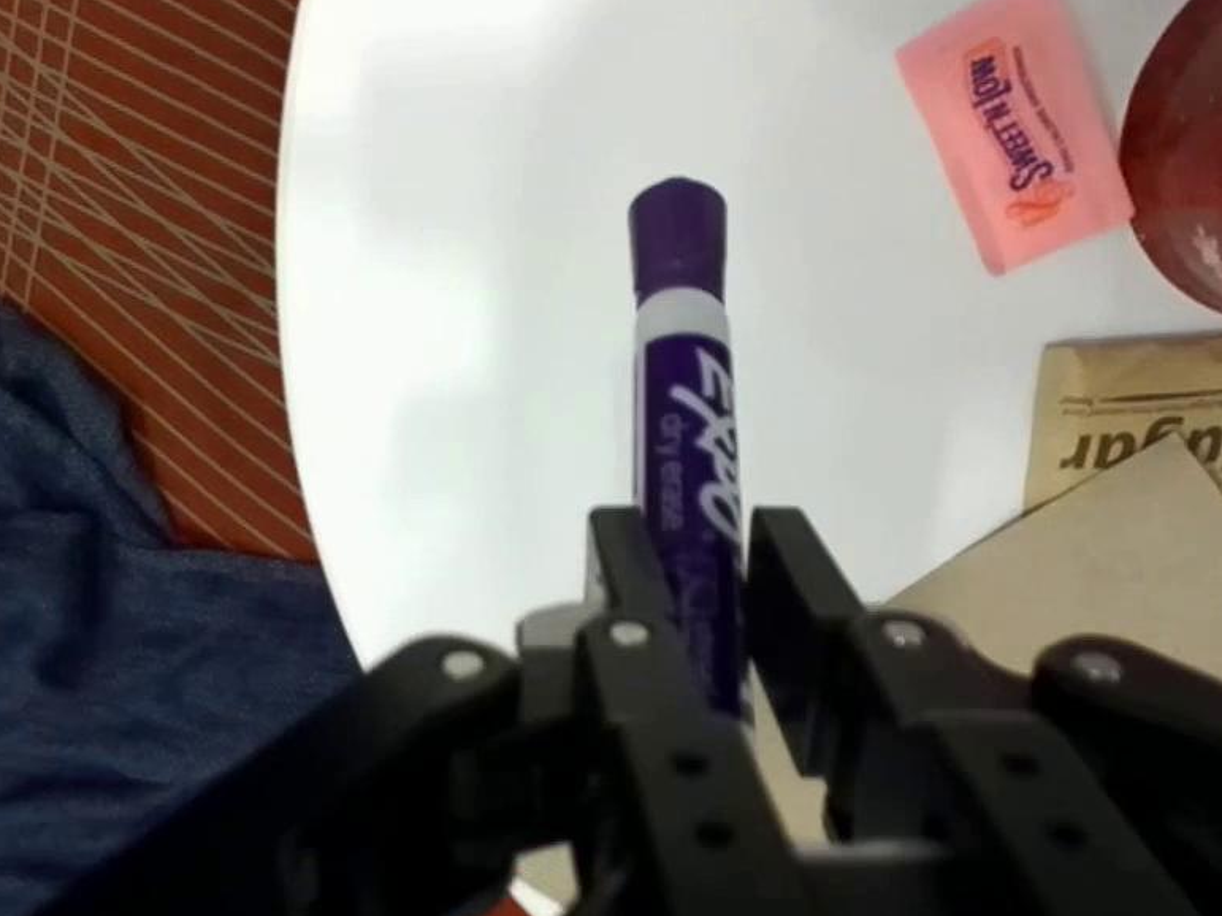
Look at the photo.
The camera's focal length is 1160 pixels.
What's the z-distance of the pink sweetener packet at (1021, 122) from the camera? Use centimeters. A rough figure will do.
That's 28cm.

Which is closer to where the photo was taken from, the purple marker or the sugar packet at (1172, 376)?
That's the purple marker.

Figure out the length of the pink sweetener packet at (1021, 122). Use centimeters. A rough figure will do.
6cm.

